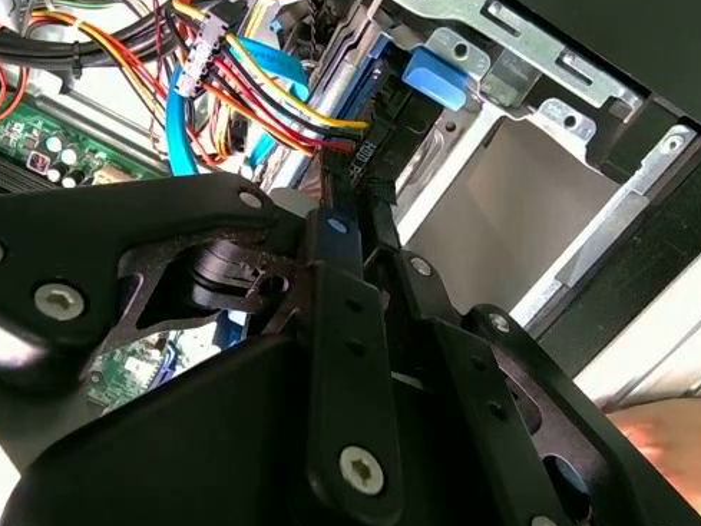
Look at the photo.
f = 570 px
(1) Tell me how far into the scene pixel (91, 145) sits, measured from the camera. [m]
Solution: approx. 0.297 m
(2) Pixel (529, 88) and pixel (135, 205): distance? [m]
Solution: approx. 0.114 m
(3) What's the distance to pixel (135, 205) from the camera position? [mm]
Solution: approx. 91 mm
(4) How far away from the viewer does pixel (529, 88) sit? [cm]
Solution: approx. 15.7 cm
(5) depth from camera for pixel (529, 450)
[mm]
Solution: approx. 85 mm
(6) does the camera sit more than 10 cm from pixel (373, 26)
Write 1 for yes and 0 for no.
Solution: 1
